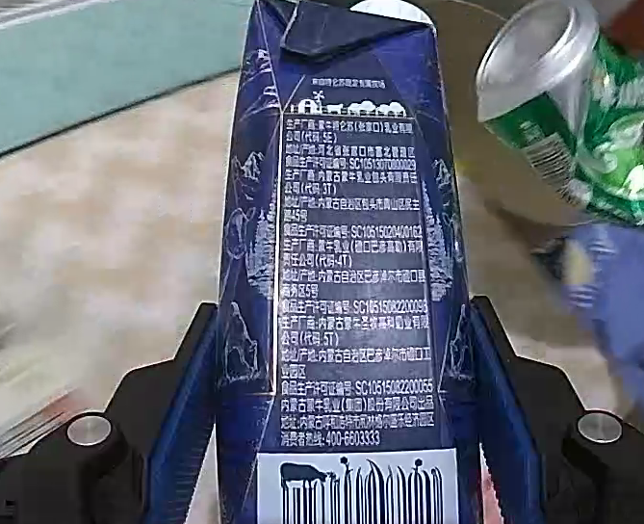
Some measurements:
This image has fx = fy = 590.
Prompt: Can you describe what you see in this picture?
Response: A dark blue carton with white Chinese text and a barcode sits between two black and blue gripper fingers, with a green and silver can at the upper right and a blurry tan surface behind.

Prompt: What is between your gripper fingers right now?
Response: A dark blue carton printed with white Chinese text is between my gripper fingers.

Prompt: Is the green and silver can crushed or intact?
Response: The green and silver can is crushed and dented.

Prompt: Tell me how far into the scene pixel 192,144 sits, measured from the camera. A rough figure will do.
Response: I'd say 0.27 m.

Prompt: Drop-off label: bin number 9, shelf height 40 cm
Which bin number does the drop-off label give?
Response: The label gives bin number 9.

